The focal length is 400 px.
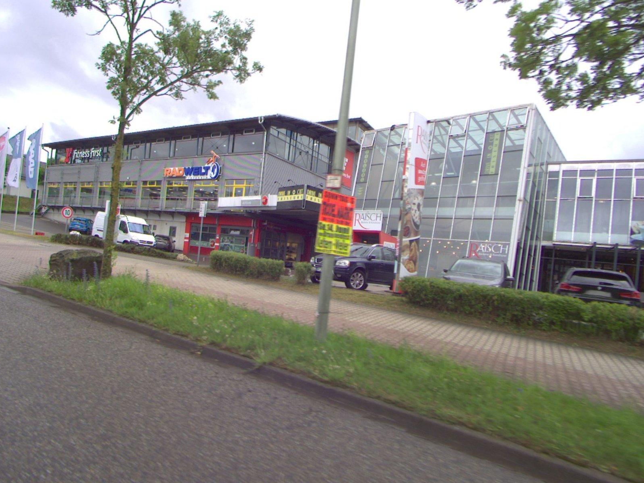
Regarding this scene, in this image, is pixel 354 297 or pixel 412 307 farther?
pixel 354 297

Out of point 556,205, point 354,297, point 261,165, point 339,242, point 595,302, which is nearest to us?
point 339,242

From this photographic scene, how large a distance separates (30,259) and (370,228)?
18.0 m

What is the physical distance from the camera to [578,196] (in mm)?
23721

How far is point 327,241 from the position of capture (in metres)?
5.72

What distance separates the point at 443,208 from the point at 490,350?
60.4ft

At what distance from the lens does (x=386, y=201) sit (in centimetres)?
2766

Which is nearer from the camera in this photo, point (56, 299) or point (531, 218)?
point (56, 299)

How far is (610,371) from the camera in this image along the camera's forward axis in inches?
275

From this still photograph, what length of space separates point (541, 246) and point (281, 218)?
19823 millimetres

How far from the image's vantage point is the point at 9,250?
45.1ft

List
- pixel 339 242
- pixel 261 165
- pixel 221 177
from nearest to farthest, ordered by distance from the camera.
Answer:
pixel 339 242 < pixel 261 165 < pixel 221 177

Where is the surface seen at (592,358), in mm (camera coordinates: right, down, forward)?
(5124, 2149, 7827)

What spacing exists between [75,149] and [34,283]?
2016 inches

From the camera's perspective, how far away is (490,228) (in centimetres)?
2639

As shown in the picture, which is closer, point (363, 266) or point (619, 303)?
point (619, 303)

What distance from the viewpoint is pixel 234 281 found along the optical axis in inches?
491

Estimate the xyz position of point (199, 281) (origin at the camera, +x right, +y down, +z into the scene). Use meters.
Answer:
(-3.69, 1.15, 11.65)

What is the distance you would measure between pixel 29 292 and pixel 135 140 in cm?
4029

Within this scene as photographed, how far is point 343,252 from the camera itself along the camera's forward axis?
5.86 m

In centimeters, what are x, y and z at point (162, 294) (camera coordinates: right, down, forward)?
(-300, 97, 728)

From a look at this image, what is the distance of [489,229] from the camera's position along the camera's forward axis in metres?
26.4

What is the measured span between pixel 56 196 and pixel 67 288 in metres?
49.6
